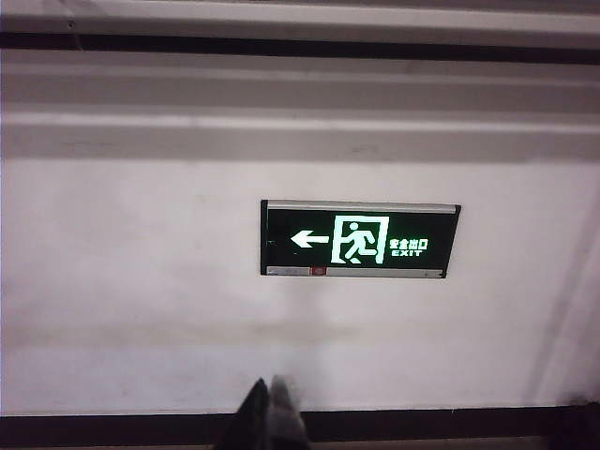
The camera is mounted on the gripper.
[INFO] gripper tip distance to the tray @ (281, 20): 33.7 cm
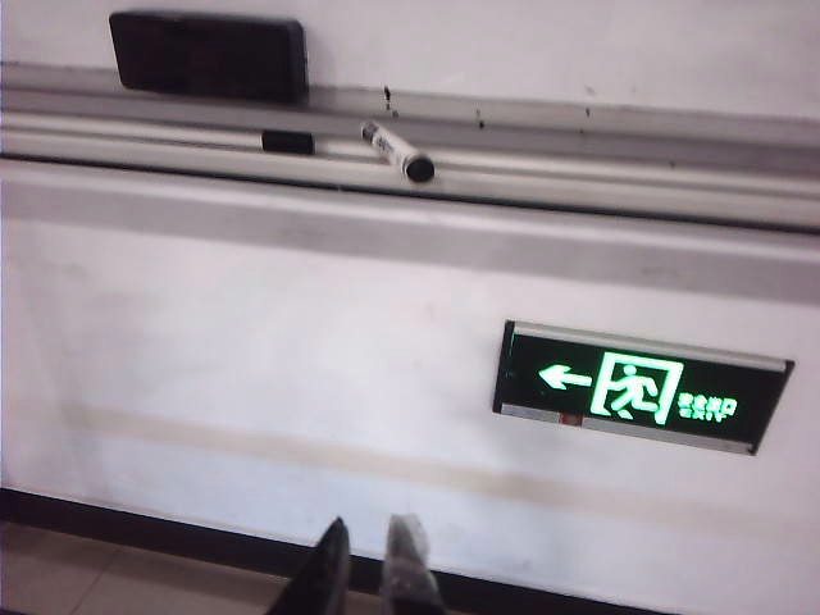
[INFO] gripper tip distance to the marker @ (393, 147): 27.7 cm
